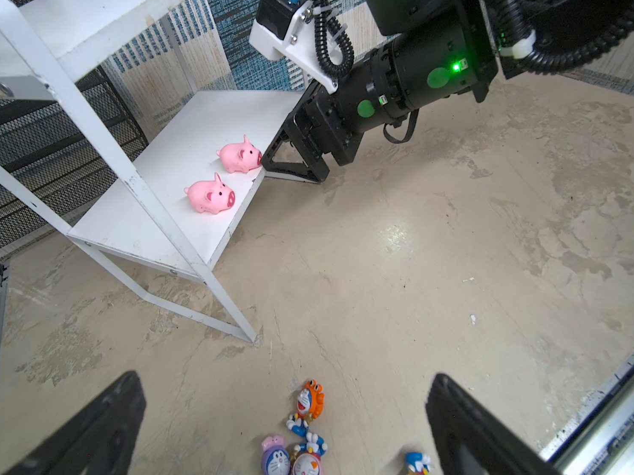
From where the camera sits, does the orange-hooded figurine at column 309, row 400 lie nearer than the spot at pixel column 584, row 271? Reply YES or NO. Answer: YES
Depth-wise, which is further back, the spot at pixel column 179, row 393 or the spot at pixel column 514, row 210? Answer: spot at pixel column 514, row 210
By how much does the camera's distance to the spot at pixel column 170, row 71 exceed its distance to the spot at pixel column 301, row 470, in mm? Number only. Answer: 271
